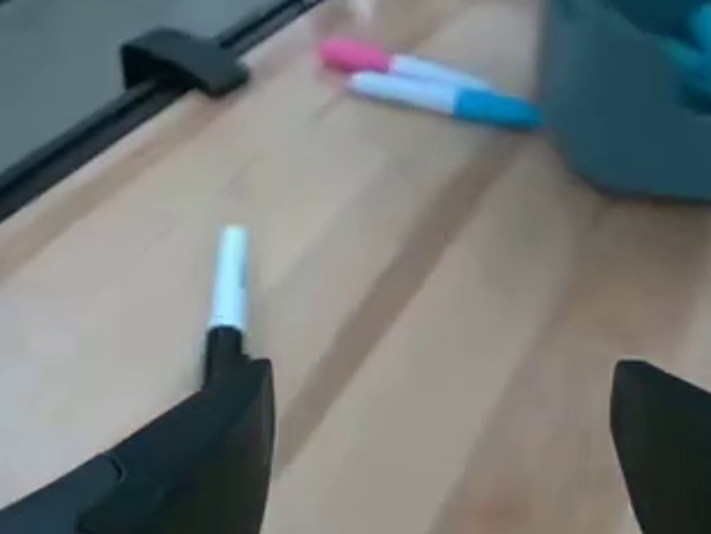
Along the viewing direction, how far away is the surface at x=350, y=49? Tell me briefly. The depth of the surface at x=350, y=49 is 0.358 m.
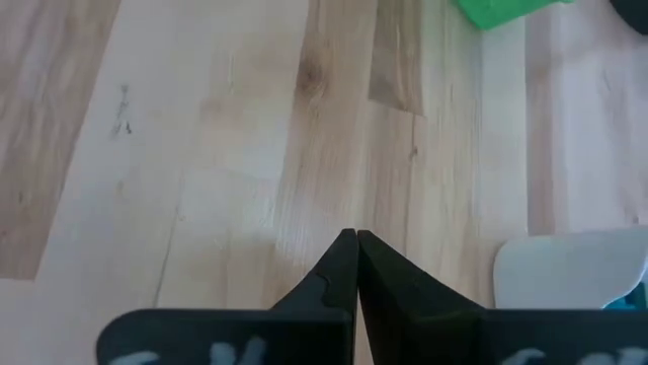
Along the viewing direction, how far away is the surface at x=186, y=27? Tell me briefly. The depth of the surface at x=186, y=27 is 0.157 m.
